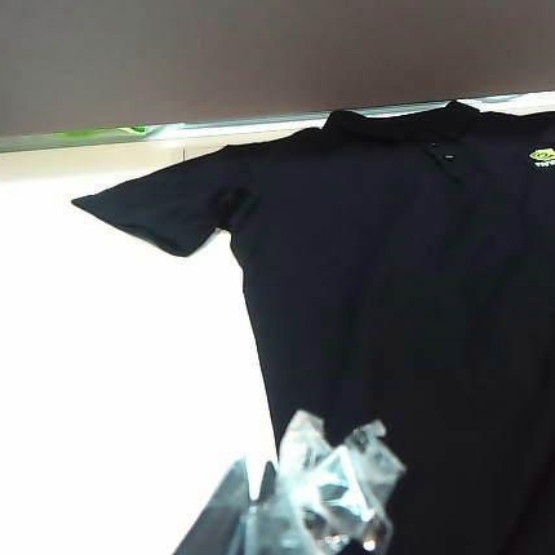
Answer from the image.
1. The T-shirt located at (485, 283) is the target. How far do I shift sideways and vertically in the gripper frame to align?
You'd move 0.129 m to the right and 0.143 m down.
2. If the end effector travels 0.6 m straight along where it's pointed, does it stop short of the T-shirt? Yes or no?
No.
